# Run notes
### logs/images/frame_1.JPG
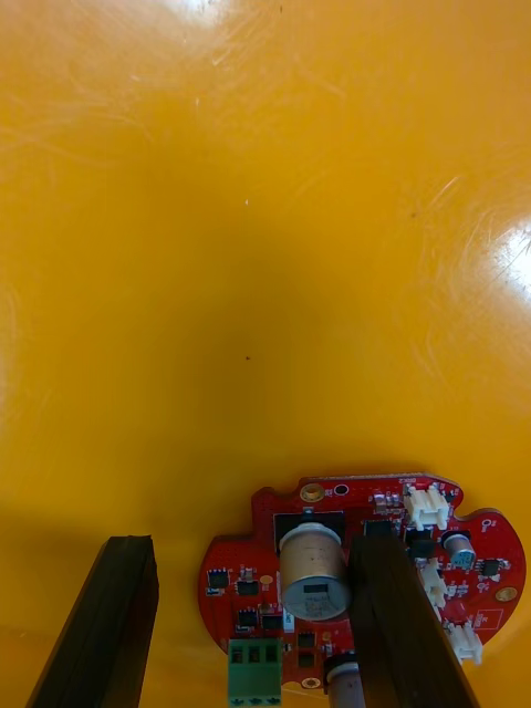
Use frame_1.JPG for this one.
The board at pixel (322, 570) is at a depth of 0.095 metres.
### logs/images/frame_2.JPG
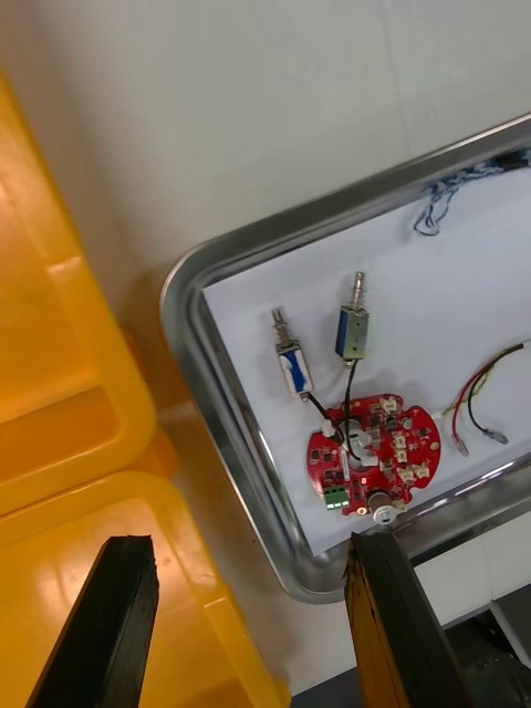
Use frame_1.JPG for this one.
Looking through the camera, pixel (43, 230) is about 0.078 metres away.
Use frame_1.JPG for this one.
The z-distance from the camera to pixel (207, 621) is 0.123 metres.
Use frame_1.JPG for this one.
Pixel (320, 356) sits 0.097 metres from the camera.
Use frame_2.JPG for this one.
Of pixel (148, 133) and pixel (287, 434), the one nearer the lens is pixel (148, 133).
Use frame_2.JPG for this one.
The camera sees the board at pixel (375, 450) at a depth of 0.290 metres.
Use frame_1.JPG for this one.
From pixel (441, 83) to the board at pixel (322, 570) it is 0.100 metres.
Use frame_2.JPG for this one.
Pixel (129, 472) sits 0.198 metres from the camera.
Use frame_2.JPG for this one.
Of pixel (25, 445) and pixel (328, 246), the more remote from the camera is pixel (328, 246).
